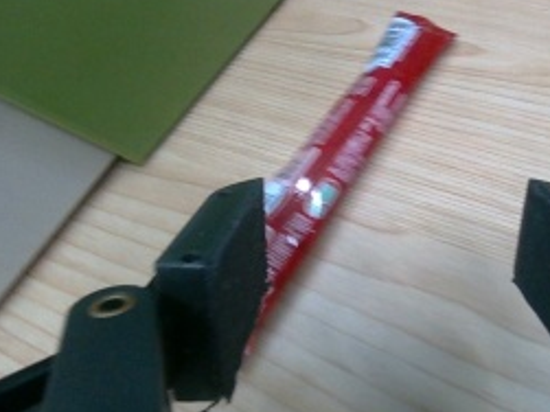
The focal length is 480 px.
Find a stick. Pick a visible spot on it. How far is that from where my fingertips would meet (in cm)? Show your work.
Where the fingertips would meet: at (383, 222), depth ≈ 11.2 cm
Stick: at (353, 139), depth ≈ 15.2 cm
Forward = object depth - fingertip depth = 15.2 - 11.2 = 4.0 cm
Right of the fingertips ≈ -0.6 cm
Down from the fingertips ≈ -2.4 cm
Straight-line distance = √(forward² + right² + down²) = √(4.0² + (-0.6)² + (-2.4)²) = 4.7 cm
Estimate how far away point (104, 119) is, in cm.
13.7
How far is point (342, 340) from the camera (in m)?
0.12
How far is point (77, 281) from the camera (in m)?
0.14
